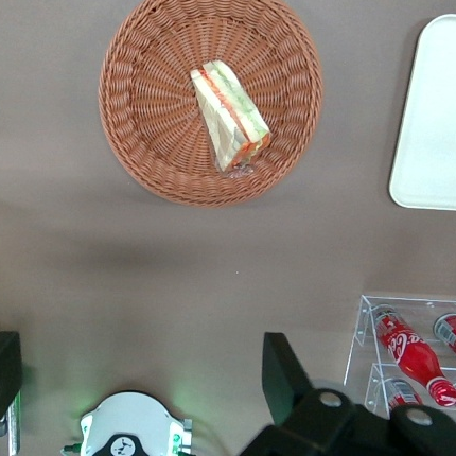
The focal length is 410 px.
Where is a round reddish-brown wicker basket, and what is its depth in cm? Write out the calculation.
Position in the image: (151, 106)
Edge pixels: (99, 91), (321, 91)
Size in pixels = 321 - 99 = 222 px
Physical size ≈ 29.0 cm
Depth = focal length * physical size / size in pixels = 410 * 29.0 / 222 = 53.6 cm
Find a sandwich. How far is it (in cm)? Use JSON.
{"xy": [230, 118], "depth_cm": 49.3}
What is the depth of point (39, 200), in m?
0.647
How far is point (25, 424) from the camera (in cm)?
76.9
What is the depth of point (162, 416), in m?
0.715
